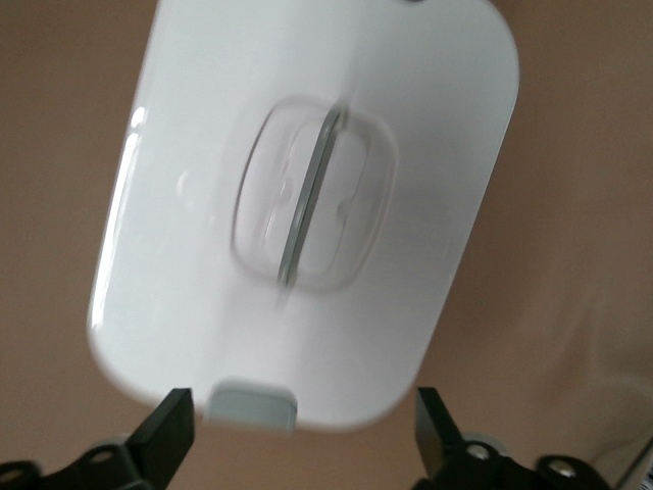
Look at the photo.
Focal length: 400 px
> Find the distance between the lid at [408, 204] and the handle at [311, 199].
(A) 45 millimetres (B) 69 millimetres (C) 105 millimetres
B
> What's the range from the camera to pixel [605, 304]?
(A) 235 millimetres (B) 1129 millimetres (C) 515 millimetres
C
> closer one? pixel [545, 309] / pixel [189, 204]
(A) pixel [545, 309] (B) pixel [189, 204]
B
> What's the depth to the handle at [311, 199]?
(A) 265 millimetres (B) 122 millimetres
A
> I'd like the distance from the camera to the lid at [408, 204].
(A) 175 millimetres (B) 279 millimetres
B
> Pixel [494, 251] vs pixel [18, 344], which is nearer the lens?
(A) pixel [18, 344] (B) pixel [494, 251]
A
